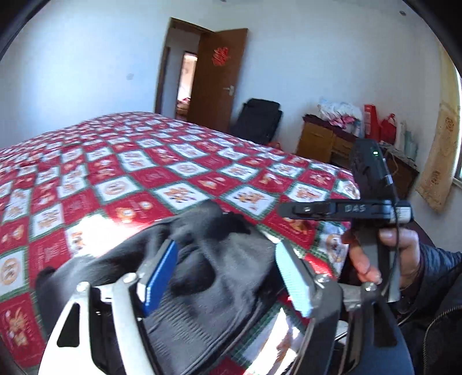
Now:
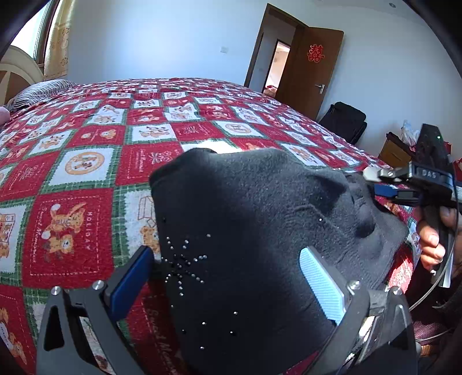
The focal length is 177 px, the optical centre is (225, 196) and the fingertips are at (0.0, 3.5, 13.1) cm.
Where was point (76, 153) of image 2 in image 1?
[2, 262]
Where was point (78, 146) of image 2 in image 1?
[2, 253]
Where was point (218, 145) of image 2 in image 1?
[91, 221]
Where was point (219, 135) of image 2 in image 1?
[95, 206]
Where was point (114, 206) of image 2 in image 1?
[34, 307]
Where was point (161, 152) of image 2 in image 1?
[52, 245]
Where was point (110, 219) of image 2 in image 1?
[35, 317]
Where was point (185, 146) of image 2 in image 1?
[68, 230]
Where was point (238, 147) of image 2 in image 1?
[109, 218]
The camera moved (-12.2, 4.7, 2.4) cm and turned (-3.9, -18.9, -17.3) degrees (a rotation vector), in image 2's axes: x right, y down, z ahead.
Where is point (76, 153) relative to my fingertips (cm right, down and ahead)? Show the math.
Match in image 1: (2, 262)
Lens distortion: too large to triangulate
Depth ≈ 16.6 cm
Right of the camera ≈ -19.8 cm
Down from the camera ≈ -5.7 cm
From the fingertips = (right, down, depth) - fingertips = (-19.8, -5.7, 16.6) - (0.0, 3.5, 13.1) = (-19.8, -9.2, 3.5) cm
Would the fingertips close on that exact spot? no
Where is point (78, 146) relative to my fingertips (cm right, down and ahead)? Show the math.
Match in image 1: (2, 253)
Lens distortion: too large to triangulate
Depth ≈ 17.9 cm
Right of the camera ≈ -21.0 cm
Down from the camera ≈ -7.2 cm
From the fingertips = (right, down, depth) - fingertips = (-21.0, -7.2, 17.9) - (0.0, 3.5, 13.1) = (-21.0, -10.7, 4.8) cm
Would the fingertips close on that exact spot? no
